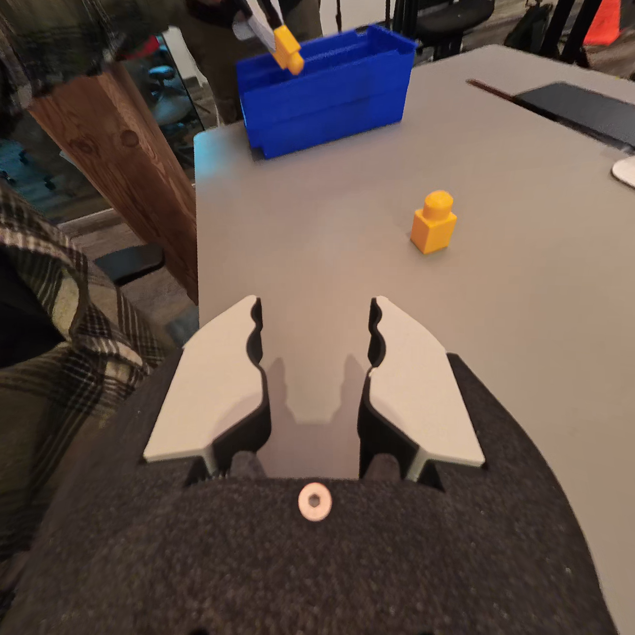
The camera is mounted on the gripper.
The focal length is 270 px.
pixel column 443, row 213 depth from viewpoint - 10.6 in.
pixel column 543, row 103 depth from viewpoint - 17.8 in.
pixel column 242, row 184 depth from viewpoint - 18.1 in.
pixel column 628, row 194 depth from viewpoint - 12.1 in.
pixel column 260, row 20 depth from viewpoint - 16.1 in.
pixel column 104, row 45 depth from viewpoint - 14.2 in.
